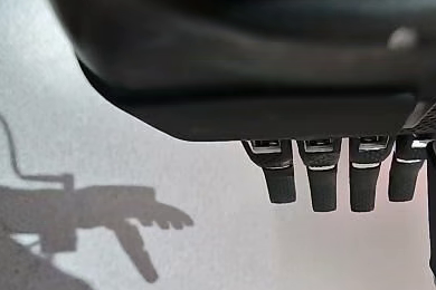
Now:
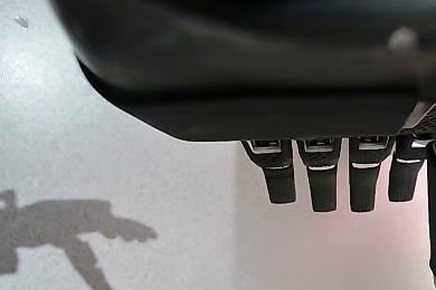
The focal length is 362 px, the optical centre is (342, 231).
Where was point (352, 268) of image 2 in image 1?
[391, 206]
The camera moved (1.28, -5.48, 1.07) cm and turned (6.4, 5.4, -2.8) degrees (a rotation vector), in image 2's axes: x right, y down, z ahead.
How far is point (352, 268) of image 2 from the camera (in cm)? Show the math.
Same point in image 1: (391, 206)
Lens distortion: small
With the camera's turn undone = (391, 206) rotated by (-6.4, -5.4, 2.8) degrees = (357, 248)
Shift in y = 248 - 268 = -20 px
Pixels from centre = 248 - 231 = 17 px
Depth = (focal length * move down - pixels from centre * move ahead) / shift = (362 * (-5.48) - 17 * 1.07) / (-20) = (-1983.76 - 18.19) / (-20) = -2001.95 / (-20) = 100.1 cm
